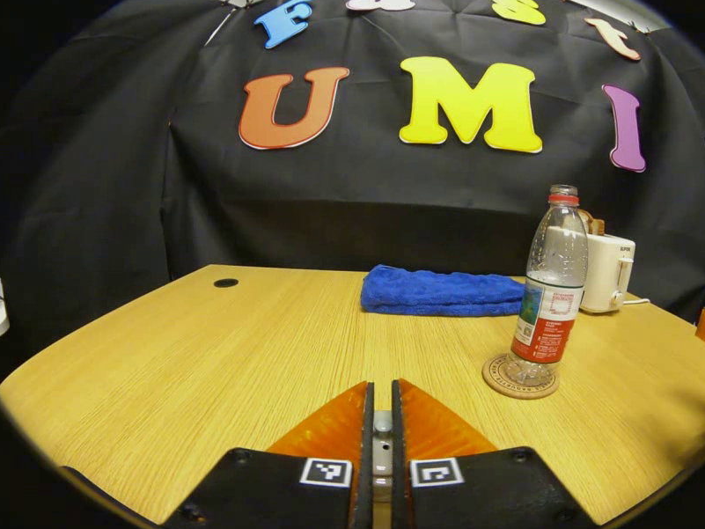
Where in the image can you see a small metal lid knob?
[382,423]

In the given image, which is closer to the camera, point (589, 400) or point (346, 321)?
point (589, 400)

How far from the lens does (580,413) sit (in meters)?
0.159

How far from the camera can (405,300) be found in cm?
43.1

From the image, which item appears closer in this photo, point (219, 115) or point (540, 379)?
point (540, 379)

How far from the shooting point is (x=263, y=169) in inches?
26.07

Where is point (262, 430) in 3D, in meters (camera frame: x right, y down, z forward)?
(-0.076, 0.146, 0.177)

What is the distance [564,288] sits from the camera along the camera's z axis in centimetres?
19.5

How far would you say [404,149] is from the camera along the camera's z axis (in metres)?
0.583

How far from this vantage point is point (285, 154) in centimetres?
64.7

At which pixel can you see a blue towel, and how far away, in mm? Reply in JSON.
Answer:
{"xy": [437, 291], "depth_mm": 448}

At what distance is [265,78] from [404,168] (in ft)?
1.821

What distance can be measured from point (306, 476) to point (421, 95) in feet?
2.443

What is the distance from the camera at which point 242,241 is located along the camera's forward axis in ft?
2.354

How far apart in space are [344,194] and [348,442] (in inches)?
23.53

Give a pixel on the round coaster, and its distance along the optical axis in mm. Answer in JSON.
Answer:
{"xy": [519, 377], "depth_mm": 227}

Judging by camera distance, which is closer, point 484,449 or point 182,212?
point 484,449

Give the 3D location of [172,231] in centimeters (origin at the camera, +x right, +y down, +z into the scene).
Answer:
(-56.2, -11.5, 73.7)

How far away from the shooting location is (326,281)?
0.598 m

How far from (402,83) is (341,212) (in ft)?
1.345
